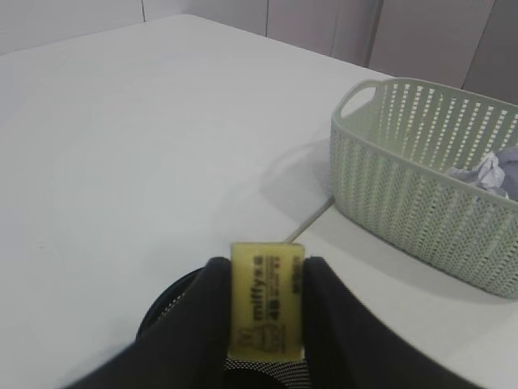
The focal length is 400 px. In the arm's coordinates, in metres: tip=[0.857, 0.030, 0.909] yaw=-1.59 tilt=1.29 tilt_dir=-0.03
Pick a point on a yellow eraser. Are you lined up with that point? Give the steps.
Yellow eraser: at (267, 312)
Spot straight below the gripper: (267, 286)
Error right in the picture ≈ 0.000 m
Error up in the picture ≈ -0.012 m
Picture right, in the arm's axes = (cos(yaw), sin(yaw)) = (cos(-1.59), sin(-1.59)) = (-0.019, -1.000)
Picture up, in the arm's axes = (-sin(yaw), cos(yaw)) = (1.000, -0.019)
Move = error right × picture right + error up × picture up = 0.000 × (-0.019, -1.000) + (-0.012) × (1.000, -0.019) = (-0.012, 0.000) m
New position = tip + move = (0.857, 0.030) + (-0.012, 0.000) = (0.845, 0.030) m
Length of the move = √((-0.012)² + 0.000²) = 0.012 m
Lined up (within 0.02 m)? 0.012 < 0.02, so yes
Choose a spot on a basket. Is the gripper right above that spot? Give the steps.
Basket: at (420, 195)
Spot straight below the gripper: (267, 286)
Error right in the picture ≈ 0.120 m
Error up in the picture ≈ 0.152 m
Picture right, in the arm's axes = (cos(yaw), sin(yaw)) = (cos(-1.59), sin(-1.59)) = (-0.019, -1.000)
Picture up, in the arm's axes = (-sin(yaw), cos(yaw)) = (1.000, -0.019)
Move = error right × picture right + error up × picture up = 0.120 × (-0.019, -1.000) + 0.152 × (1.000, -0.019) = (0.150, -0.123) m
New position = tip + move = (0.857, 0.030) + (0.150, -0.123) = (1.007, -0.093) m
Length of the move = √(0.150² + (-0.123)²) = 0.194 m
Lined up (within 0.02 m)? 0.194 ≥ 0.02, so no
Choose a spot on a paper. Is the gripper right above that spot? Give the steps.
Paper: at (489, 173)
Spot straight below the gripper: (267, 286)
Error right in the picture ≈ 0.179 m
Error up in the picture ≈ 0.175 m
Picture right, in the arm's axes = (cos(yaw), sin(yaw)) = (cos(-1.59), sin(-1.59)) = (-0.019, -1.000)
Picture up, in the arm's axes = (-sin(yaw), cos(yaw)) = (1.000, -0.019)
Move = error right × picture right + error up × picture up = 0.179 × (-0.019, -1.000) + 0.175 × (1.000, -0.019) = (0.172, -0.182) m
New position = tip + move = (0.857, 0.030) + (0.172, -0.182) = (1.029, -0.152) m
Length of the move = √(0.172² + (-0.182)²) = 0.250 m
Lined up (within 0.02 m)? 0.250 ≥ 0.02, so no
